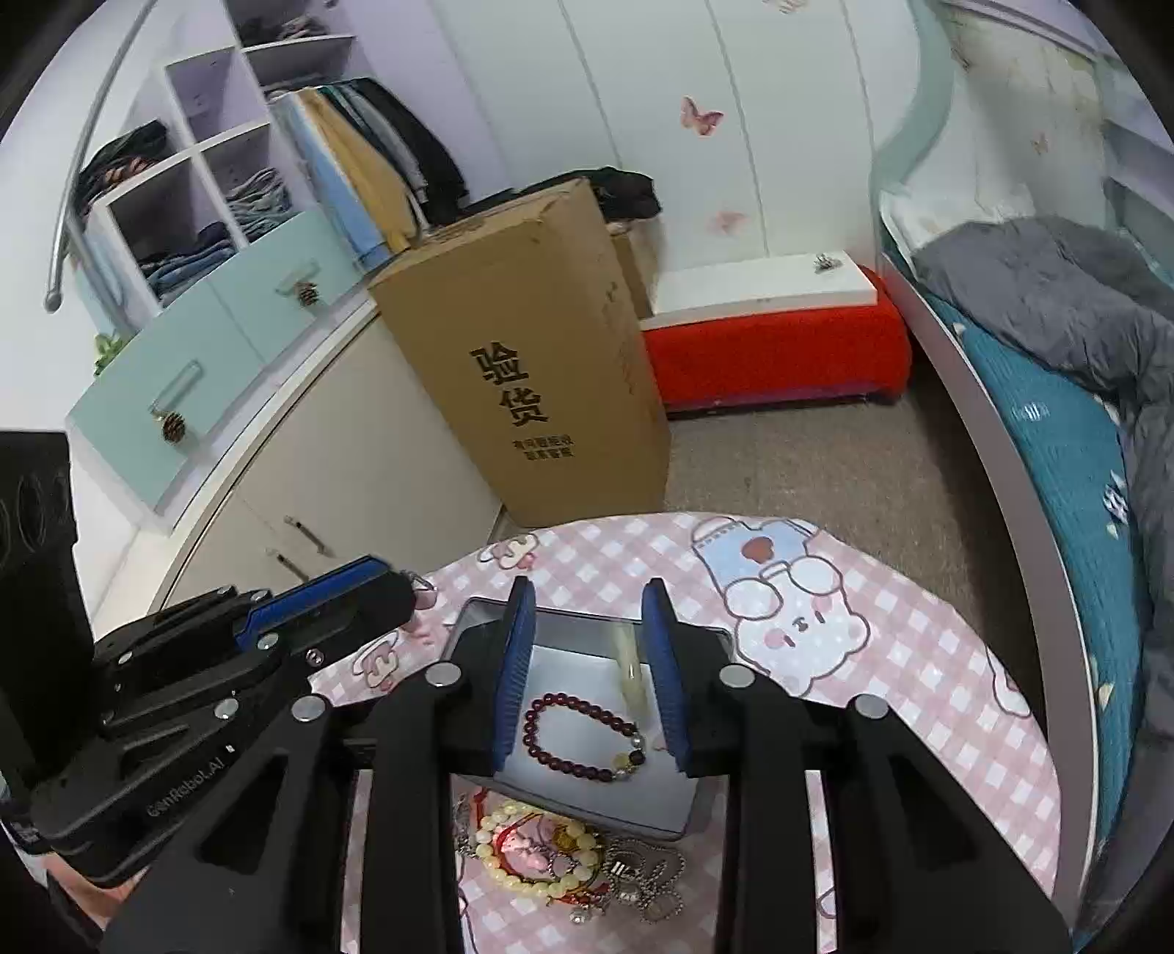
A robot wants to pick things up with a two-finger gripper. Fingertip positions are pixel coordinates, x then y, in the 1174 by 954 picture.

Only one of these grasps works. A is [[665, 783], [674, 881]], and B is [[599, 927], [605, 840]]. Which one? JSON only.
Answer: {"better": "A", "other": "finger_hits_object"}

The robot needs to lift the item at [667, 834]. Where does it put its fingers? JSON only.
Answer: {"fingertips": [[598, 850], [599, 784]]}

